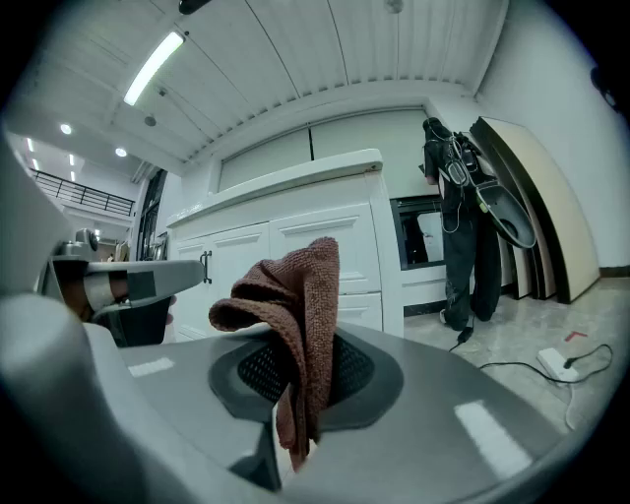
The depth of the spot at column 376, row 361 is 53 millimeters.
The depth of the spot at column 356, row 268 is 354 millimeters.
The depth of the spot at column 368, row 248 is 350 millimeters.
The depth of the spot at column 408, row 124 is 1475 millimeters.
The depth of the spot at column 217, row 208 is 501 millimeters.
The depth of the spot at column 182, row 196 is 2413 millimeters.
